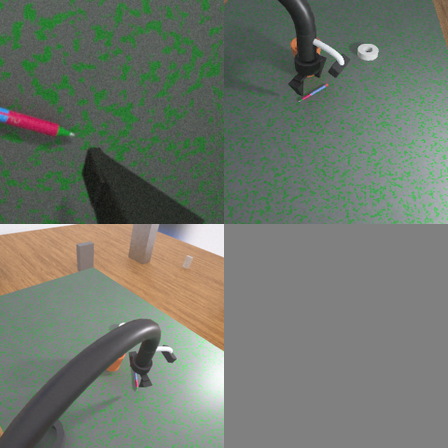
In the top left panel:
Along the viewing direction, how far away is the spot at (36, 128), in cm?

14.1 centimeters

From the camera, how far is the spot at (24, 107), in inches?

5.5 inches

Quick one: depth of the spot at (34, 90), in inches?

5.4 inches

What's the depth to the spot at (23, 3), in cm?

11.0 centimeters

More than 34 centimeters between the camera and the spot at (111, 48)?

no

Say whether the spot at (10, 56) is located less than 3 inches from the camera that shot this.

no

